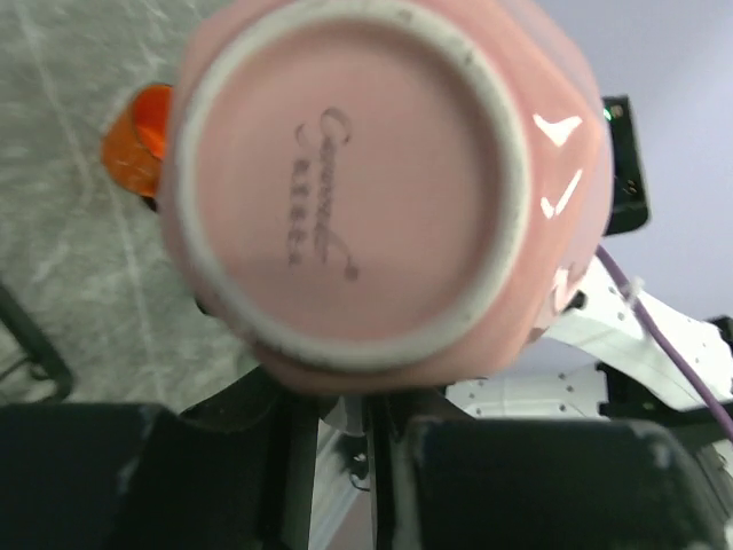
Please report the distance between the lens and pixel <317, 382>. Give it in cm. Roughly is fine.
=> About 8 cm
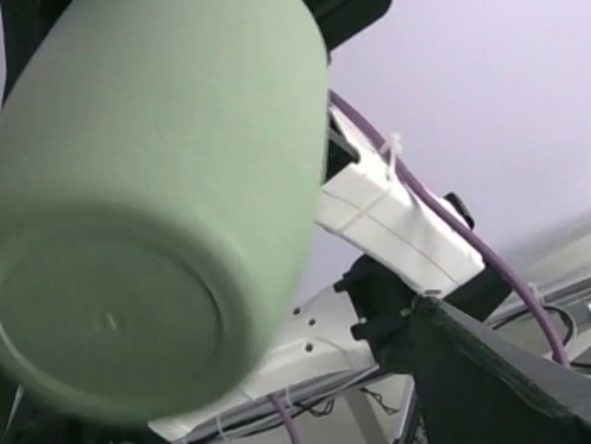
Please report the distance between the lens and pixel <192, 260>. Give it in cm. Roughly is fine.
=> About 9 cm
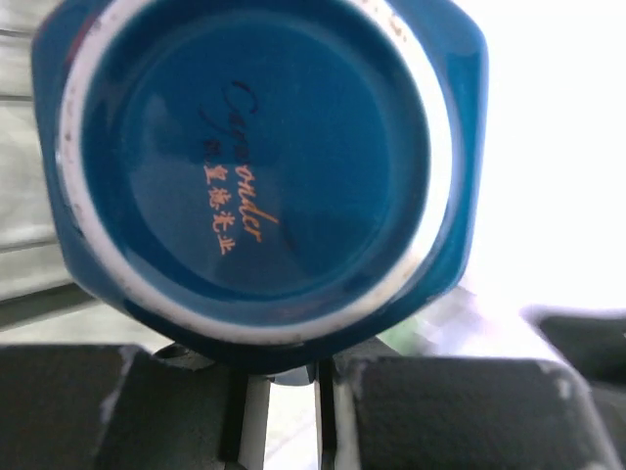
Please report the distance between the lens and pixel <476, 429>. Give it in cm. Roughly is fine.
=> About 3 cm
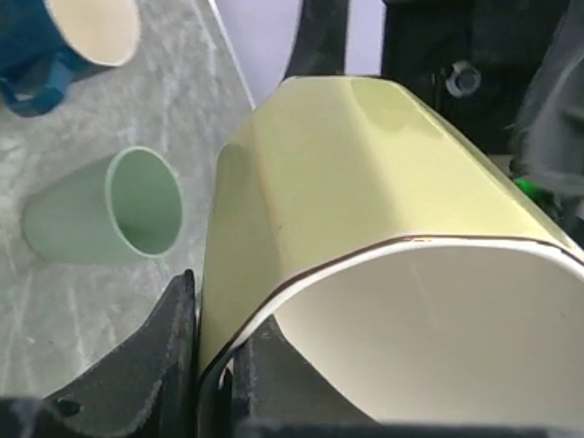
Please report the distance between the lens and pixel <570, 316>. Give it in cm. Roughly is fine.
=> About 13 cm
